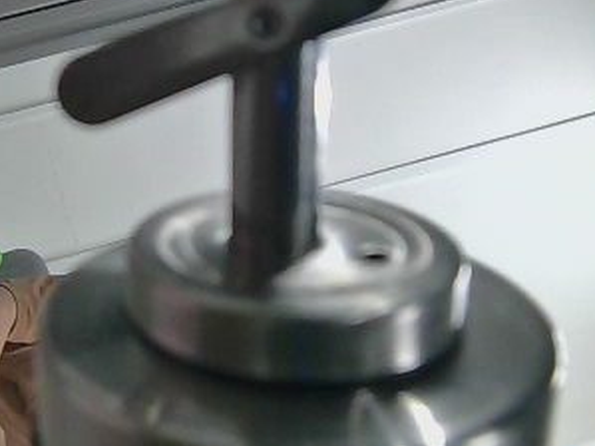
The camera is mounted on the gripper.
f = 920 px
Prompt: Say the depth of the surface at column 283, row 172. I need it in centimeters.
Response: I'd say 17.1cm.

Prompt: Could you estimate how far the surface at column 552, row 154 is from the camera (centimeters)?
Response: About 281.5cm.

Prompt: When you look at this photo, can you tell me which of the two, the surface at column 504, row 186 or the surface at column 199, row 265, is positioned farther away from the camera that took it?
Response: The surface at column 504, row 186 lies farther out.

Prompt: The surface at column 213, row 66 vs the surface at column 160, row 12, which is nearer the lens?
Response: Should be the surface at column 213, row 66.

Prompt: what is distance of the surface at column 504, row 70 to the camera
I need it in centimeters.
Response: I'd estimate 272.7cm.

